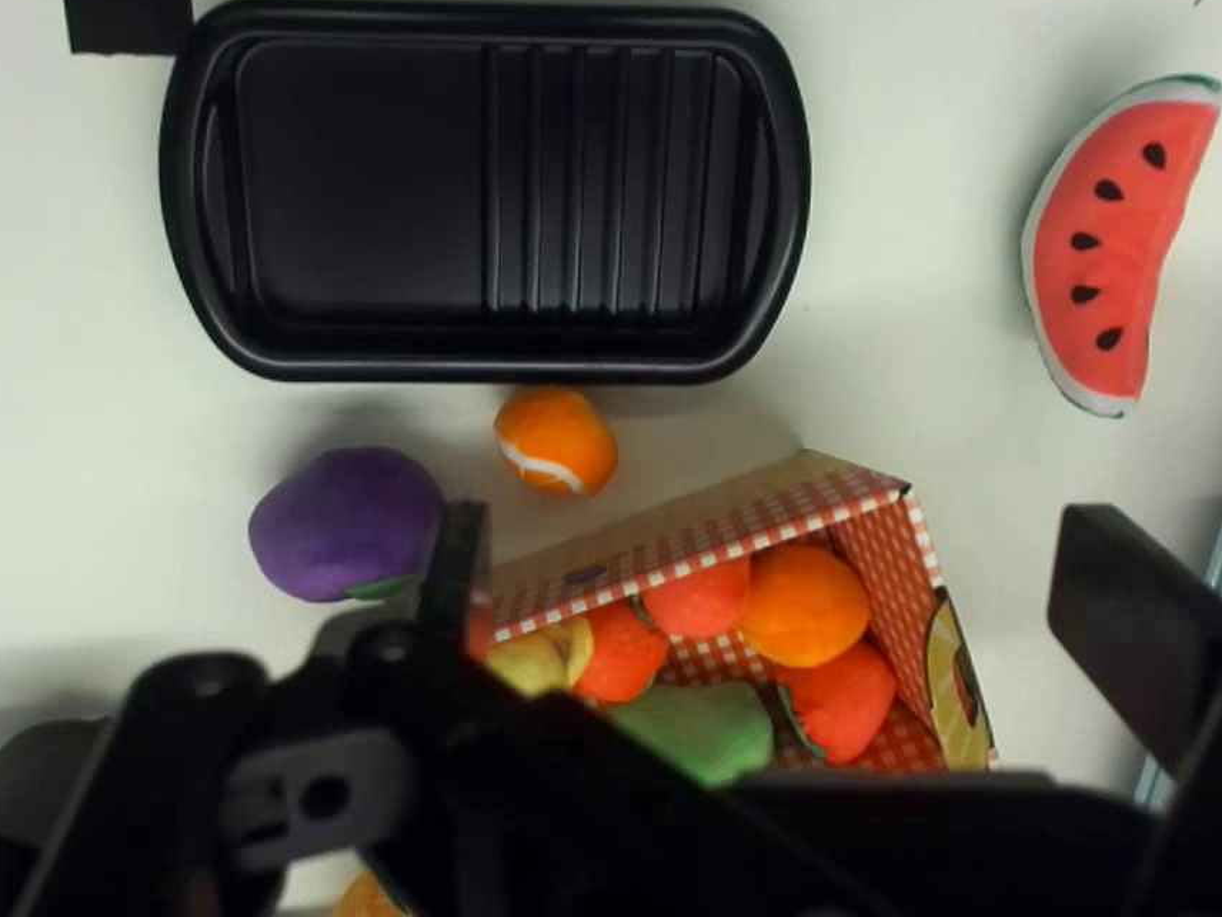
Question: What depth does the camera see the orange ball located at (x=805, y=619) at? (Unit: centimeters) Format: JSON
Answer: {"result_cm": 46.4}

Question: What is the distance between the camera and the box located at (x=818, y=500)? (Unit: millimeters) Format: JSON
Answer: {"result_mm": 411}

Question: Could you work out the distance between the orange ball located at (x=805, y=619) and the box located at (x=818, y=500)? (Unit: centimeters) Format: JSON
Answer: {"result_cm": 7.8}

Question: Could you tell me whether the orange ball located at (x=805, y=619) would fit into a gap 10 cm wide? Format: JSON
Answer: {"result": true}

